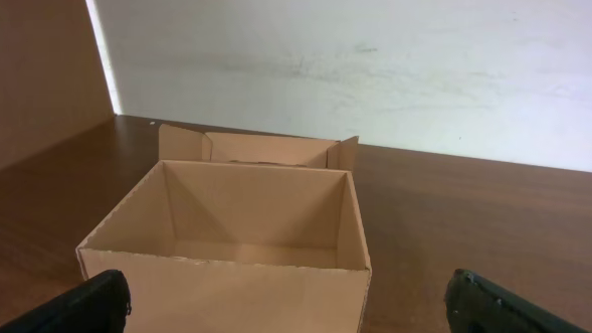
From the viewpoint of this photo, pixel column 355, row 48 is 55.3 cm away.
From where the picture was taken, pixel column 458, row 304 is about 8.9 cm away.
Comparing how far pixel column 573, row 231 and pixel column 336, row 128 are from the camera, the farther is pixel column 336, row 128.
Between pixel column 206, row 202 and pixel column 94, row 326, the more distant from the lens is pixel column 206, row 202.
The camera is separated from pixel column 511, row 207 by 44.4 cm.
